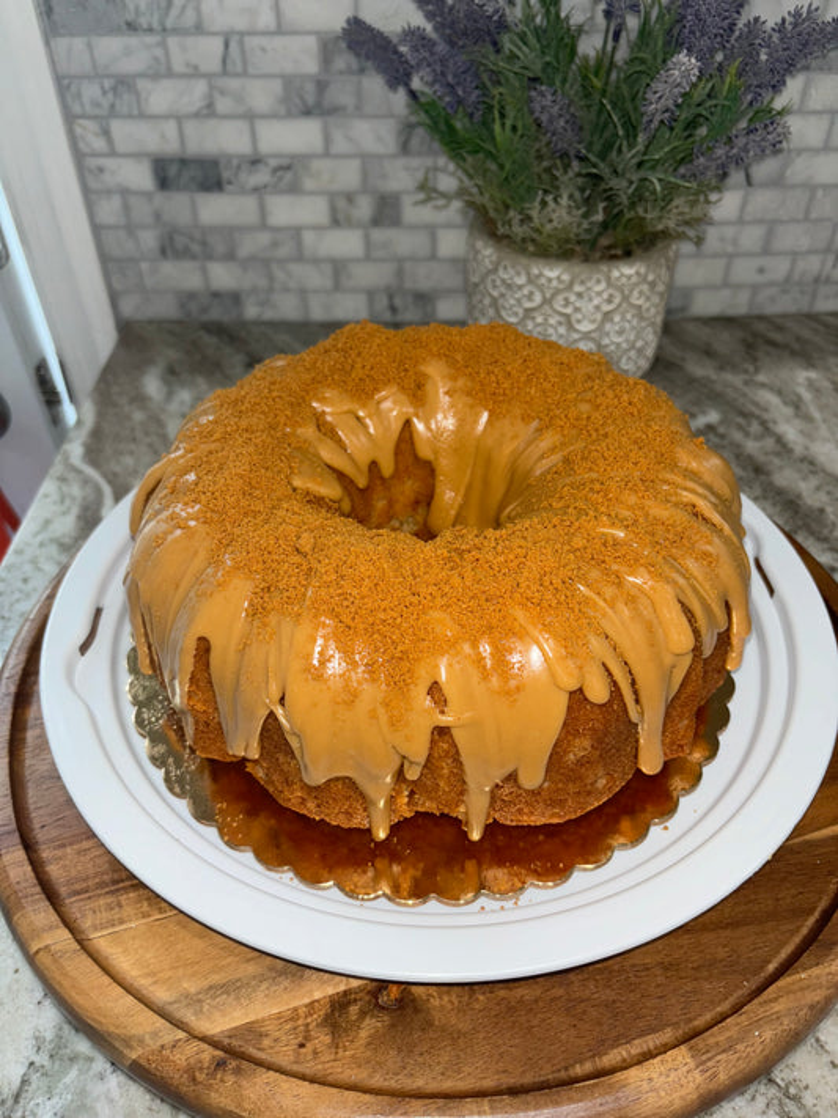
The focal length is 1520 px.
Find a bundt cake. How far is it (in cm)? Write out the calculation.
Pixel: (437, 577)
Opposite edges: (131, 568), (744, 582)
Span in pixels = sqrt((744 - 131)**2 + (582 - 568)**2) = 613 px
Real span ~ 29.0 cm
Distance = focal length * real span / span in pixels = 1520 * 29.0 / 613 = 71.9 cm
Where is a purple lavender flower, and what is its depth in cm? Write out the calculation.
Pixel: (738, 151)
Opposite edges: (683, 178), (788, 126)
Span in pixels = sqrt((788 - 683)**2 + (178 - 126)**2) = 117 px
Real span ~ 6.5 cm
Distance = focal length * real span / span in pixels = 1520 * 6.5 / 117 = 84.4 cm
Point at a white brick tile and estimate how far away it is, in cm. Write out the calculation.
Pixel: (205, 54)
Opposite edges: (169, 52), (242, 57)
Span in pixels = sqrt((242 - 169)**2 + (57 - 52)**2) = 73 px
Real span ~ 4.8 cm
Distance = focal length * real span / span in pixels = 1520 * 4.8 / 73 = 99.9 cm
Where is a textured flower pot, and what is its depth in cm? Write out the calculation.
Pixel: (573, 297)
Opposite edges: (466, 274), (662, 316)
Span in pixels = sqrt((662 - 466)**2 + (316 - 274)**2) = 200 px
Real span ~ 12.6 cm
Distance = focal length * real span / span in pixels = 1520 * 12.6 / 200 = 95.8 cm
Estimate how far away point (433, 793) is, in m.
0.715
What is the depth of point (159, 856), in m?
0.691
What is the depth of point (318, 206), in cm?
105.5
